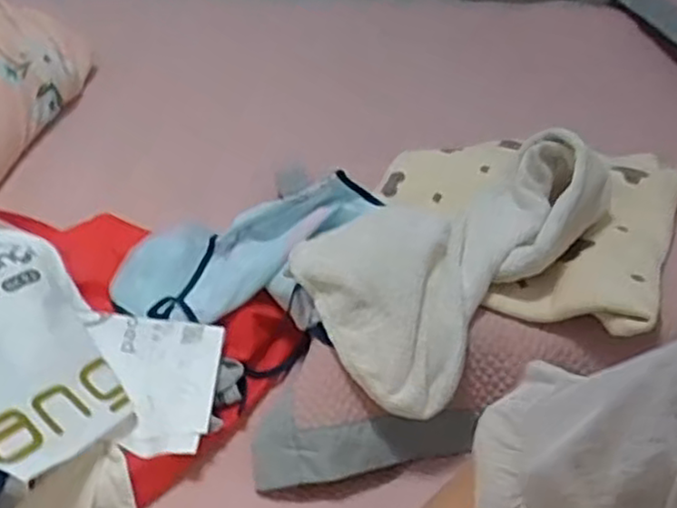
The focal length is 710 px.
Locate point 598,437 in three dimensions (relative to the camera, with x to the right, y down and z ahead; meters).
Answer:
(0.130, 0.092, 0.357)

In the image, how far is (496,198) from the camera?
770 millimetres

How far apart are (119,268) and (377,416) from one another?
364 mm

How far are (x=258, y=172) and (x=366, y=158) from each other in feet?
0.820

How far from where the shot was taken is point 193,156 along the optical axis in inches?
61.51

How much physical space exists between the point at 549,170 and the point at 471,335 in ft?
0.698

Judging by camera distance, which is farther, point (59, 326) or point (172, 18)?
point (172, 18)

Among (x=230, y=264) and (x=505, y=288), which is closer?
(x=505, y=288)

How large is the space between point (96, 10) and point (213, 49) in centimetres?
21.9

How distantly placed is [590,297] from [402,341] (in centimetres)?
17.3

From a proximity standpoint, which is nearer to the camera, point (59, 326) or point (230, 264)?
point (59, 326)

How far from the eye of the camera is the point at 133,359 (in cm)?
73.3

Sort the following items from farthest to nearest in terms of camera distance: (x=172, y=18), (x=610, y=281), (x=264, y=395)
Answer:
(x=172, y=18), (x=264, y=395), (x=610, y=281)

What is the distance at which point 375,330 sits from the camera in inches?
25.94

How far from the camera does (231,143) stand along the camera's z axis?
1.530 metres

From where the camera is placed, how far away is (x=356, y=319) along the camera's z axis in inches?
26.12

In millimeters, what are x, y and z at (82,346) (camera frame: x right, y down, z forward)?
(-250, 91, 697)

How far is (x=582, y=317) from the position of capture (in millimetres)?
655

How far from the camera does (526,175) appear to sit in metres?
0.757

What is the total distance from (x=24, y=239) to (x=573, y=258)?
0.559 metres

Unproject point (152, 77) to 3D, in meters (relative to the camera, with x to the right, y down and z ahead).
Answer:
(-0.370, -0.352, 1.423)

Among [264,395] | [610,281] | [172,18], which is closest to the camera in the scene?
[610,281]

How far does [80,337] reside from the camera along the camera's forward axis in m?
0.706
